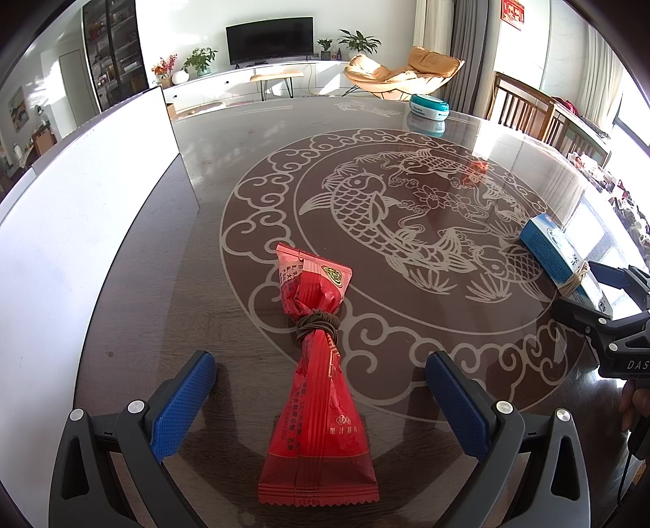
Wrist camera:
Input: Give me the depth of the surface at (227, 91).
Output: 1.903 m.
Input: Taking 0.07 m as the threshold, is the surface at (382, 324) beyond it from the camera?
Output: Yes.
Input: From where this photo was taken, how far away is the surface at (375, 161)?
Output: 0.227 m.
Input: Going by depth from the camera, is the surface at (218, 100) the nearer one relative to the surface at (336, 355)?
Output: No.
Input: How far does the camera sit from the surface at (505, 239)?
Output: 0.166 m.
